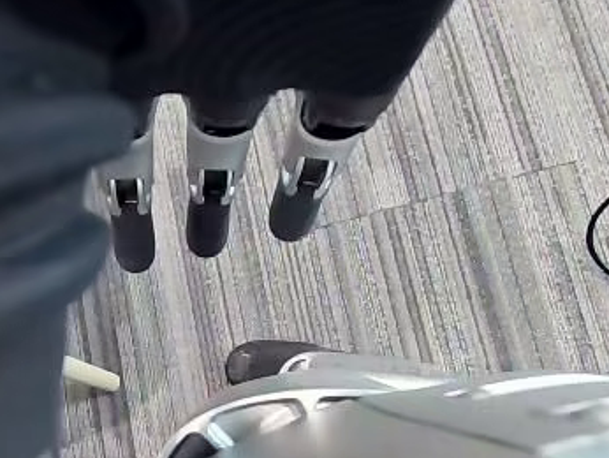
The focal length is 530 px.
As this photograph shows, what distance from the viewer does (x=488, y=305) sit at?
61.8cm

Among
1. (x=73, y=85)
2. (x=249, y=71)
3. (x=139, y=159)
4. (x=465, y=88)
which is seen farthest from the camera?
(x=465, y=88)

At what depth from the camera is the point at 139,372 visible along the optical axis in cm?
59.5

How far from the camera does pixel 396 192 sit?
0.656m

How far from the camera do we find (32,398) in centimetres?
5.6

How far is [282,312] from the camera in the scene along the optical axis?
2.021 feet

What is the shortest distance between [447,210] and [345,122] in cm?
54.8

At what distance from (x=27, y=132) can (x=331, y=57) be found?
0.048m

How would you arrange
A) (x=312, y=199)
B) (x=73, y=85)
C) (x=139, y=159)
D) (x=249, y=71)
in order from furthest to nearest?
(x=312, y=199) > (x=139, y=159) > (x=249, y=71) > (x=73, y=85)

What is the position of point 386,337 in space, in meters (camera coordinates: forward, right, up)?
(0.607, 0.089, -0.121)

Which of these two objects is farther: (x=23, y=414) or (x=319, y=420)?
(x=319, y=420)

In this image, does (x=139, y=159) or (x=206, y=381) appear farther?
(x=206, y=381)

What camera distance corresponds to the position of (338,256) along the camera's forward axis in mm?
635

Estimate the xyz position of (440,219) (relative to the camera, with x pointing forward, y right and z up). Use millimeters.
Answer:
(646, 148, 8)

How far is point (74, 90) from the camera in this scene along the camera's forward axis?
51mm

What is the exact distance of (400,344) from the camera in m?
0.605

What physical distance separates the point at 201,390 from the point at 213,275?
0.453 ft

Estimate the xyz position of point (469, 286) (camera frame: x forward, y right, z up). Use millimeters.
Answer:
(625, 175, -65)

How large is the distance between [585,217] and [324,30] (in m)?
0.639

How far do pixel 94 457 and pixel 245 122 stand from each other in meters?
0.589

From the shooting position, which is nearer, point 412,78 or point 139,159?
point 139,159

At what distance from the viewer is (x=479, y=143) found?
2.203ft

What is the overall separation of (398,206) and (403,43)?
0.574 meters
